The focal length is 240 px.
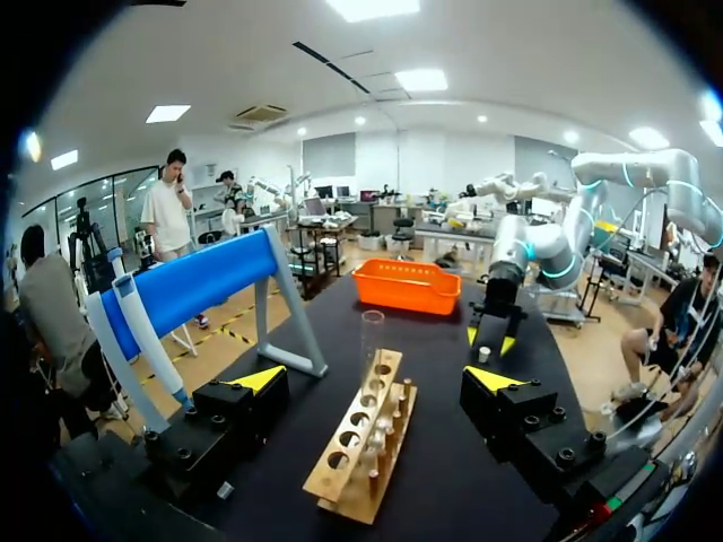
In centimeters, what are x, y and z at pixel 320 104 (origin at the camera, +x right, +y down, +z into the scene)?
(-88.9, -302.2, 317.6)

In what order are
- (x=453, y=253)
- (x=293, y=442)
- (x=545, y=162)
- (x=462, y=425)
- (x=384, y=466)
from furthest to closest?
(x=545, y=162)
(x=453, y=253)
(x=462, y=425)
(x=293, y=442)
(x=384, y=466)

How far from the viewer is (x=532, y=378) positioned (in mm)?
371

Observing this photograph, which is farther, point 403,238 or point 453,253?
point 403,238

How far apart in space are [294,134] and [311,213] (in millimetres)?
4008

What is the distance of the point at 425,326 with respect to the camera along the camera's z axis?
0.571 metres

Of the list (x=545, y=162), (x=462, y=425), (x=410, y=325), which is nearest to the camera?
(x=462, y=425)

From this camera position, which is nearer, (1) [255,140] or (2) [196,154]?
(2) [196,154]

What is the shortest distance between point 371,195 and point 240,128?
3.218 metres

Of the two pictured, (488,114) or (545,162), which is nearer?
(488,114)

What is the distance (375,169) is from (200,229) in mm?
4067

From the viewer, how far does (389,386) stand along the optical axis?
29.1 cm

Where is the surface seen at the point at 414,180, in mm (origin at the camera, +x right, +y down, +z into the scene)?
(935, -2321, 5040)

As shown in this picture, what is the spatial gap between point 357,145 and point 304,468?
613.6 centimetres

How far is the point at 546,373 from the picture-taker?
378 mm

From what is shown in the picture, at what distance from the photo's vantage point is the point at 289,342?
51.0 cm

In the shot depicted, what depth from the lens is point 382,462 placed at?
216mm

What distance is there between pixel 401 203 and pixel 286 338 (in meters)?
4.211

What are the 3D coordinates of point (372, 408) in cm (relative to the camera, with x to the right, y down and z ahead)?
(-0.1, 14.9, 25.7)

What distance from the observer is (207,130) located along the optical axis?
9.963 ft

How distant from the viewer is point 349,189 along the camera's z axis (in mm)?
5660

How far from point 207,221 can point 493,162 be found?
5.943m

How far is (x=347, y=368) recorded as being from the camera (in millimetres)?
439
